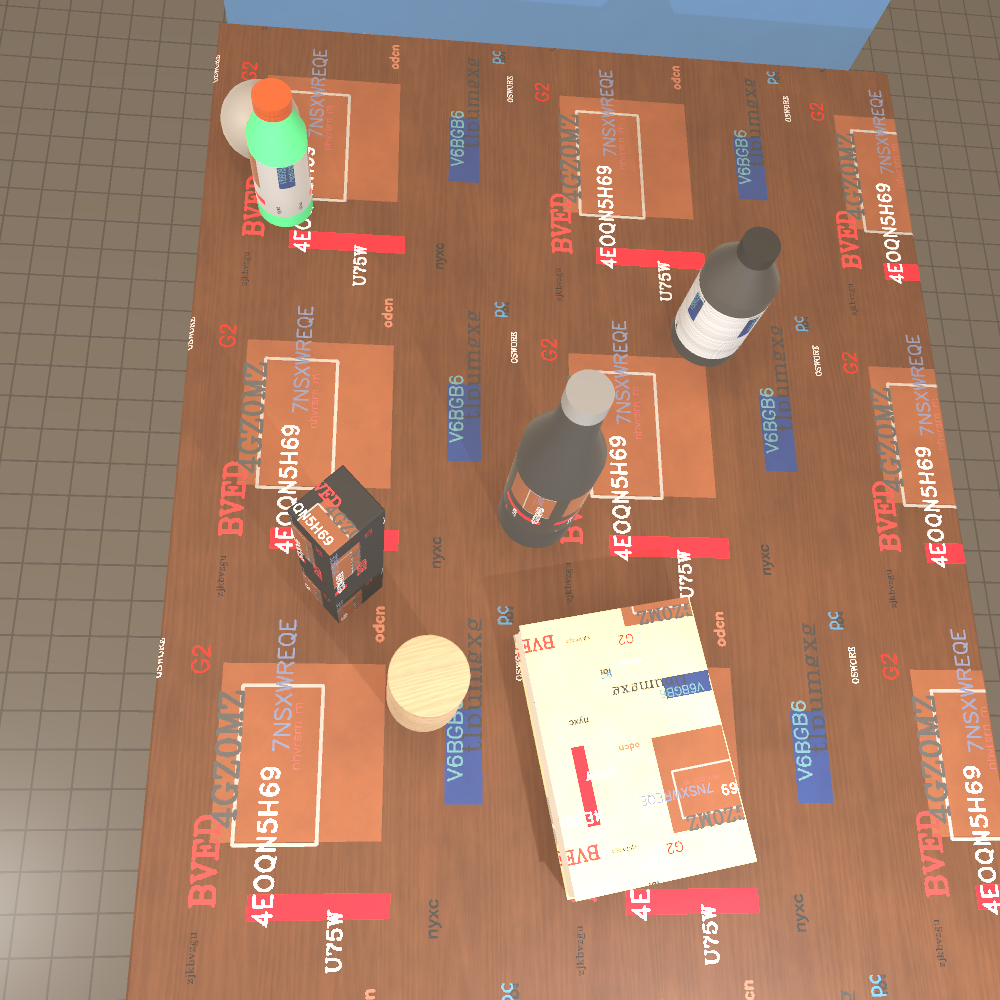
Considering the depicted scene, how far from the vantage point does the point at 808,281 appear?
0.953m

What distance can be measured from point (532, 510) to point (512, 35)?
0.602 m

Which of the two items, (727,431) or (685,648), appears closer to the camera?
(685,648)

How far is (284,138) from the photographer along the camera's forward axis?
810mm

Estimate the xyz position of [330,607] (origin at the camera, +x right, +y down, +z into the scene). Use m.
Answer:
(-0.125, 0.079, 0.779)

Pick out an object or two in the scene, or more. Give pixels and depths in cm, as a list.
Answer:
- cylinder [426, 682]: 71.2 cm

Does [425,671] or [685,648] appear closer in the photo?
[425,671]

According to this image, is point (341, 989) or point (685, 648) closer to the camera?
point (341, 989)

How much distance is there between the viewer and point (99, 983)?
4.535 feet

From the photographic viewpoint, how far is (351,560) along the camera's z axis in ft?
2.219

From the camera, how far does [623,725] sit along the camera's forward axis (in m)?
0.768

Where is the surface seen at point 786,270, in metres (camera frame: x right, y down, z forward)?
(0.259, -0.208, 0.955)

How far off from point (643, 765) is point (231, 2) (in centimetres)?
84.1

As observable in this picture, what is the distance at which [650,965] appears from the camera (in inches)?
29.51

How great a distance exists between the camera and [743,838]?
0.752 meters

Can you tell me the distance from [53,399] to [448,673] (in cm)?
116.3

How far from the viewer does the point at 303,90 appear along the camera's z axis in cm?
95.8

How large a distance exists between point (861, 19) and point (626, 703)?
0.772 meters
